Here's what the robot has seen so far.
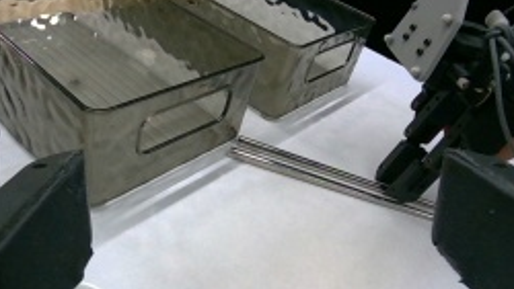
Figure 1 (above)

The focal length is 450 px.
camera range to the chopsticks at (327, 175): 364 mm
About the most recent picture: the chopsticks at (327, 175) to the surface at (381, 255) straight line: 79 mm
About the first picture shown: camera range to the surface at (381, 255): 310 mm
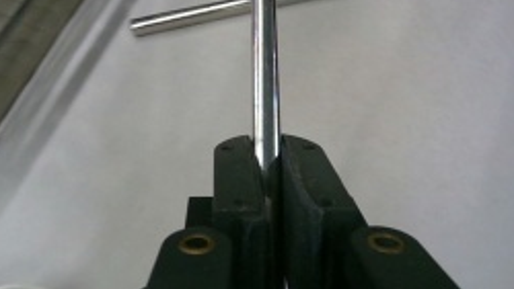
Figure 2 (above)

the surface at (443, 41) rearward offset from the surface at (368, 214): 29 mm
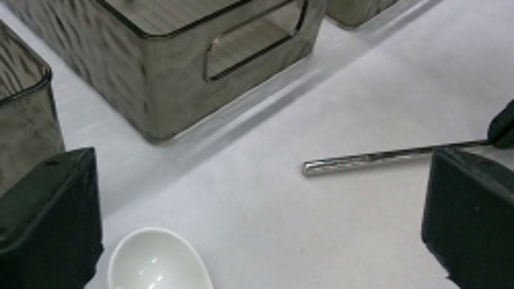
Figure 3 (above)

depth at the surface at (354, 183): 259 mm
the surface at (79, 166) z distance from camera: 85 mm
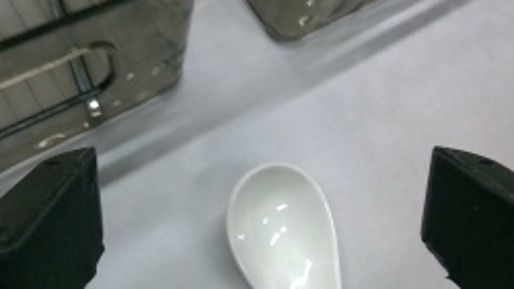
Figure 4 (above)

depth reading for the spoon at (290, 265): 179 mm
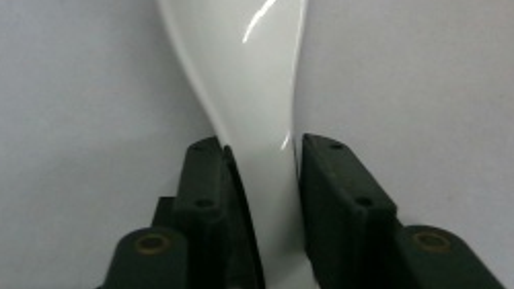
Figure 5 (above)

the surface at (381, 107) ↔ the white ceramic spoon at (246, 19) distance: 46 mm
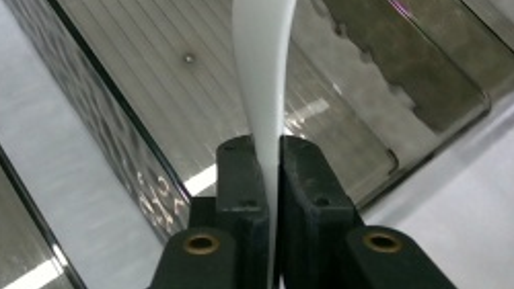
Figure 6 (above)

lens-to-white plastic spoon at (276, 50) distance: 95 mm
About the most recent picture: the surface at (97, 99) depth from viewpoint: 188 mm
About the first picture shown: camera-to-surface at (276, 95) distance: 394 mm
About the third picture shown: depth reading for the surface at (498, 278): 80 mm
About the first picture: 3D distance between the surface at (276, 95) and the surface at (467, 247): 313 mm
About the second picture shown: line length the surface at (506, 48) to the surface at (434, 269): 175 mm
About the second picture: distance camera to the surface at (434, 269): 66 mm
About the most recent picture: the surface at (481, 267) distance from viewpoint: 267 mm
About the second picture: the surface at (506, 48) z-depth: 206 mm
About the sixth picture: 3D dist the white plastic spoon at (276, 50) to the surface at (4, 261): 171 mm
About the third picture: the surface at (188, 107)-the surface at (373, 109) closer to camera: the surface at (188, 107)
